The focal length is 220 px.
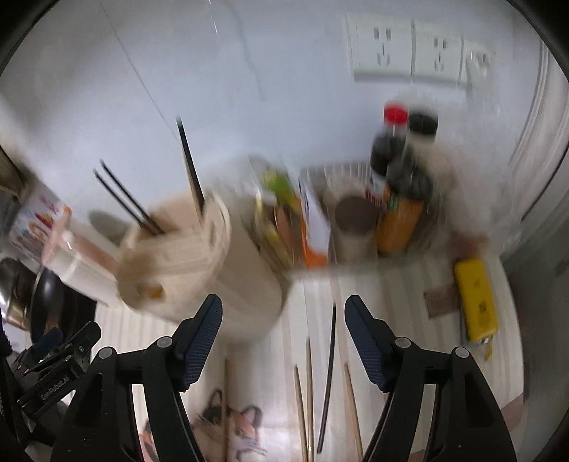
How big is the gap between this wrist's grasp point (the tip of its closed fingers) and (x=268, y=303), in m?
0.18

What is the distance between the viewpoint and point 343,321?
322mm

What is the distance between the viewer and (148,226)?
20.6 cm

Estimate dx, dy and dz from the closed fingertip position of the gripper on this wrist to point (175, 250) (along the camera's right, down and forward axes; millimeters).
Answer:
(-104, -29, 58)

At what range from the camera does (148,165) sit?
31.4cm

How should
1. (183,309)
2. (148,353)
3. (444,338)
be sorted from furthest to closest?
(444,338) > (183,309) > (148,353)

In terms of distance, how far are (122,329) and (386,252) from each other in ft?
1.82

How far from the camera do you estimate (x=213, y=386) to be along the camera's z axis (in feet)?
0.97

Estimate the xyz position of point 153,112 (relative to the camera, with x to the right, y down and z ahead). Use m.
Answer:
(-0.192, -0.188, 0.235)

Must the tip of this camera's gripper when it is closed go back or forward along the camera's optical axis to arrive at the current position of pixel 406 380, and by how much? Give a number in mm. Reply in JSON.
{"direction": "back", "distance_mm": 75}

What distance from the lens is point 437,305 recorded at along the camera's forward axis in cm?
29.4

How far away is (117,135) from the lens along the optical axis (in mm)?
247

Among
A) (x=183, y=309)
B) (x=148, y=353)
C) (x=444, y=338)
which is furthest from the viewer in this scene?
(x=444, y=338)

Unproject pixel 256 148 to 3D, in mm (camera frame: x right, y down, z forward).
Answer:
(-46, -148, 320)

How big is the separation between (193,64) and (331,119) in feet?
0.68

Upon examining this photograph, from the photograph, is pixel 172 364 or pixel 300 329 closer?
pixel 172 364

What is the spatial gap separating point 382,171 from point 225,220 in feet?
0.72

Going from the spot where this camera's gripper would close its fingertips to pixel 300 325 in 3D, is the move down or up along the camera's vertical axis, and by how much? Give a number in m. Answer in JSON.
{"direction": "down", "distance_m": 0.097}

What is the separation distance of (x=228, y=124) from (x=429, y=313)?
0.43m

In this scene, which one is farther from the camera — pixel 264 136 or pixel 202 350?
pixel 264 136

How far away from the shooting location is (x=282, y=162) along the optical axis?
34.9cm

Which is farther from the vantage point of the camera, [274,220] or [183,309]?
[274,220]

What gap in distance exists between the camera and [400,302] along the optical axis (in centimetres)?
31.4

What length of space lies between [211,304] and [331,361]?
263 millimetres

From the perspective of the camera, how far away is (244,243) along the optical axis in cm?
23.3

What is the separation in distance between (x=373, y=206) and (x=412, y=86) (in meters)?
0.20

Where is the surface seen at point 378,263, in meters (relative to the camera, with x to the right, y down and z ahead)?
(0.155, 0.037, 0.346)
